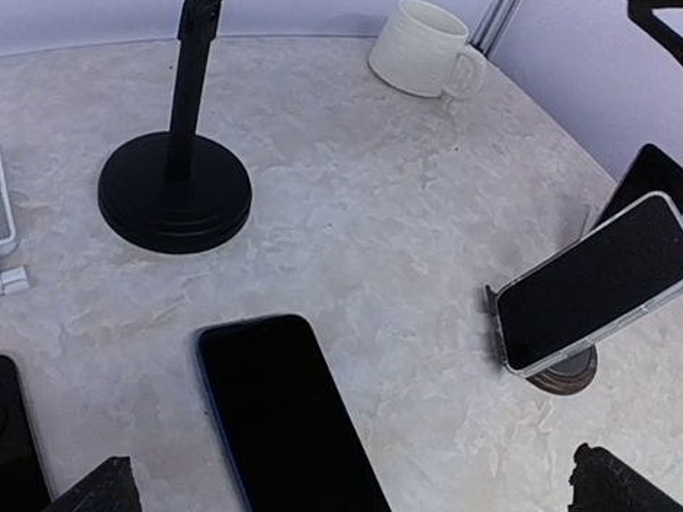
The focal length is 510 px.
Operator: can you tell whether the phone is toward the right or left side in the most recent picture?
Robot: right
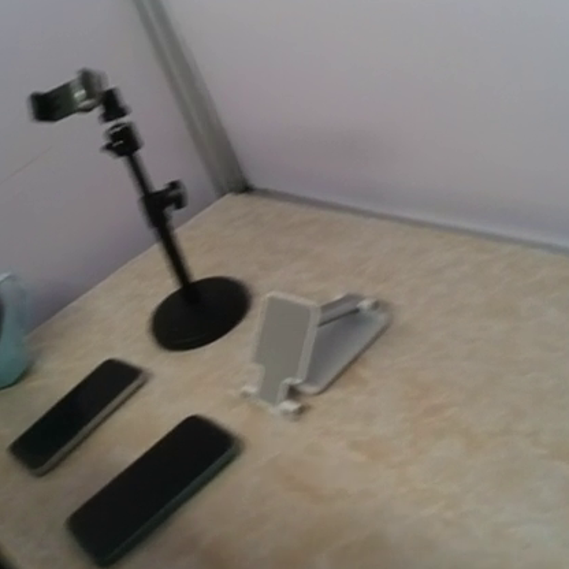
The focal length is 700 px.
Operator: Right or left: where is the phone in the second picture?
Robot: left
